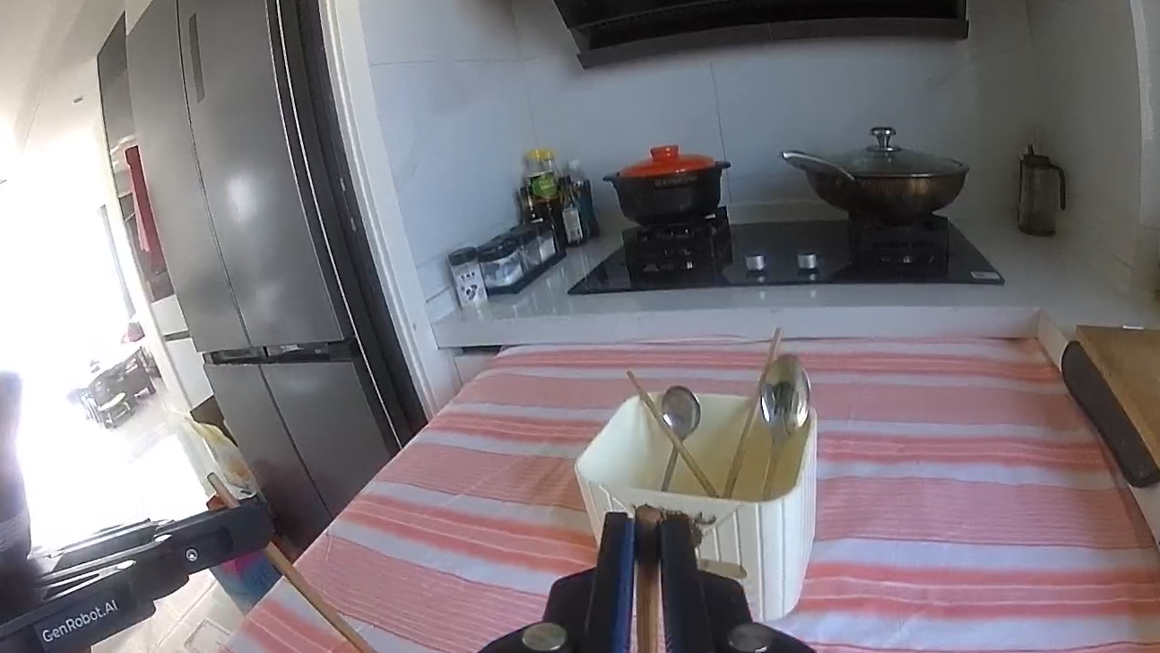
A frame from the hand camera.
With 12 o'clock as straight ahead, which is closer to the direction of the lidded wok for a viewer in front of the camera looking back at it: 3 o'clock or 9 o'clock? 9 o'clock
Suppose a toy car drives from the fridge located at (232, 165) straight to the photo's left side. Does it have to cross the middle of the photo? no
